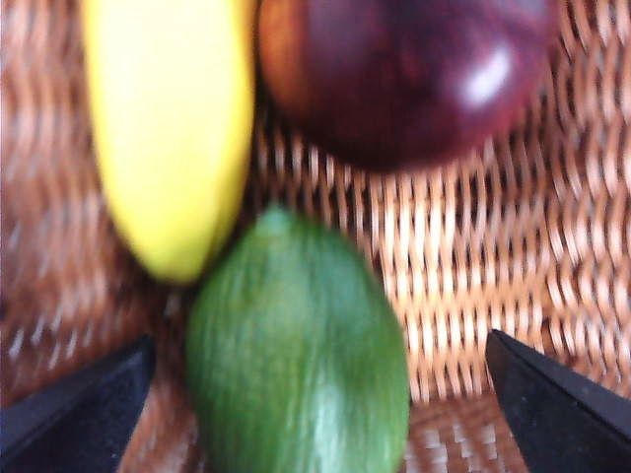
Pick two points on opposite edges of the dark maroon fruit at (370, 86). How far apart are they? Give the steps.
Real size ≈ 6.3 cm
Edge pixels: (265, 86), (536, 86)
Size in the image = 536 - 265 = 271 px
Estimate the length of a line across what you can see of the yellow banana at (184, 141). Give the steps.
Real size ≈ 3.6 cm
Edge pixels: (94, 141), (249, 141)
Size in the image = 249 - 94 = 155 px
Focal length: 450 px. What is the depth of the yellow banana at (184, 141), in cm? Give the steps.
Depth = focal length × real size / size in the image = 450 × 3.6 / 155 = 10.5 cm
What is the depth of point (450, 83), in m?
0.090
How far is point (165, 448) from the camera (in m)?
0.142
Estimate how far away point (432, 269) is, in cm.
16.2
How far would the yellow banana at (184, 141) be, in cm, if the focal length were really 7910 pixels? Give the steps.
Depth = focal length × real size / size in the image = 7910 × 3.6 / 155 = 183.7 cm
